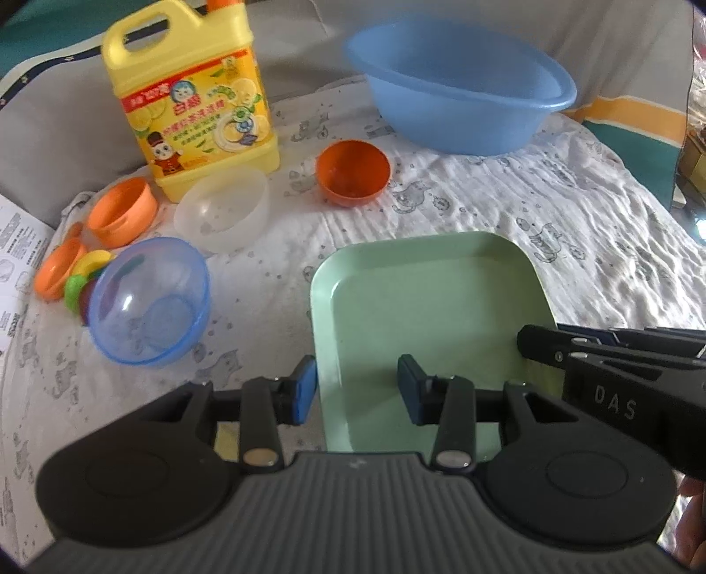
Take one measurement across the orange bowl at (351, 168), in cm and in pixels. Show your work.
Physical size: about 6.6 cm
Edges: (321, 187), (386, 156)
Size in pixels = sqrt((386 - 321)^2 + (187 - 156)^2) = 72 px
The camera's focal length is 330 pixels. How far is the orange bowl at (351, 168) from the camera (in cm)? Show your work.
Depth = focal length * physical size / size in pixels = 330 * 6.6 / 72 = 30.2 cm
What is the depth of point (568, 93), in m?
0.26
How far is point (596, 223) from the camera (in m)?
0.26
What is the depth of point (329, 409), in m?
0.15
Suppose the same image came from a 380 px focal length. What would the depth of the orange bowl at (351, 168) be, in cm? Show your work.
Depth = focal length * physical size / size in pixels = 380 * 6.6 / 72 = 34.8 cm
